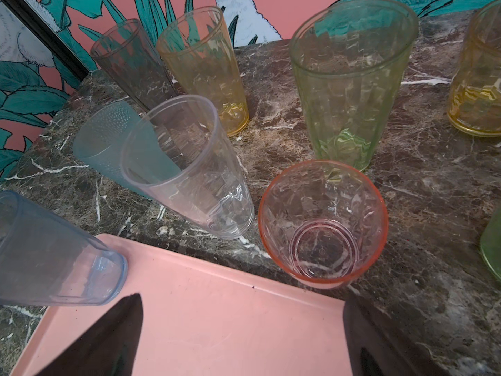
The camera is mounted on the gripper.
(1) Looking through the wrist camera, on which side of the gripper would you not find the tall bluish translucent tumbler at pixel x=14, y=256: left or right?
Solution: Right.
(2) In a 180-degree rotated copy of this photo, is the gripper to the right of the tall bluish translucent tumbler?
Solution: No.
